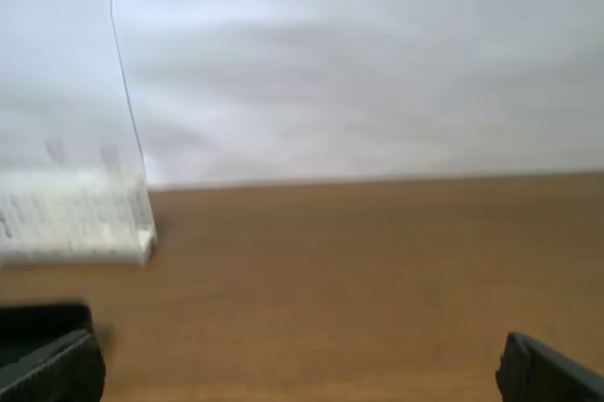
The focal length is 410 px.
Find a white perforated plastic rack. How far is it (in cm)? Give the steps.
Position in the image: (53, 216)
Edges: (58, 170), (59, 261)
Apparent size = √((59 - 58)² + (261 - 170)²) = 91 px
Real size ≈ 10.1 cm
Depth = focal length · real size / apparent size = 410 · 10.1 / 91 = 45.5 cm
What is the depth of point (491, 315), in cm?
37.2
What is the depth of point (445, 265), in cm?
44.2
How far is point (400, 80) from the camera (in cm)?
57.1
